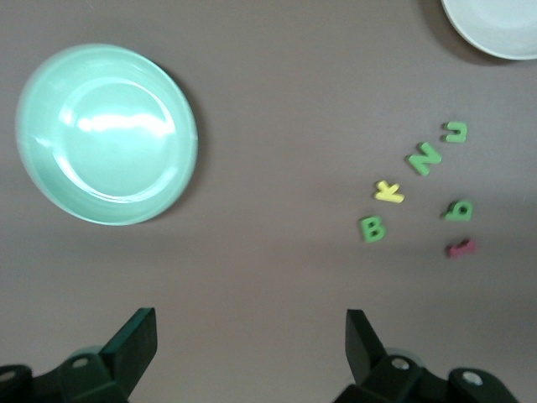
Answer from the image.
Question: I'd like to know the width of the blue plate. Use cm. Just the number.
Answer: 20.3

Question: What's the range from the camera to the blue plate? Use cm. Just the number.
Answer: 38.5

